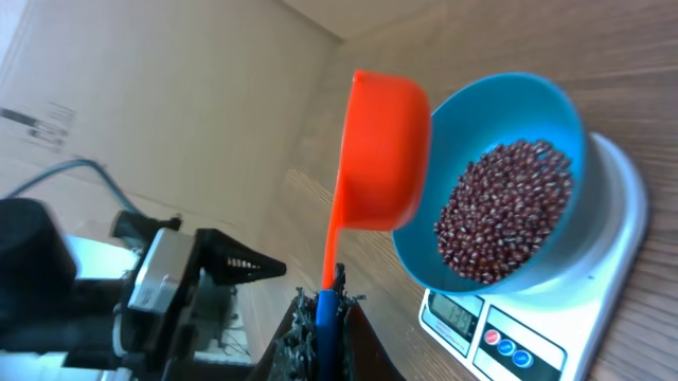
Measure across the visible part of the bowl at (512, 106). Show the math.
Actual size ~ 15.6 cm
Edges: (476, 293), (548, 80)
Size in the image = sqrt((548 - 476)**2 + (293 - 80)**2) = 225 px
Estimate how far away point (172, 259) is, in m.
0.22
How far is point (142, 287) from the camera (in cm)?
21.7
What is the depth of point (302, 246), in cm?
73.6
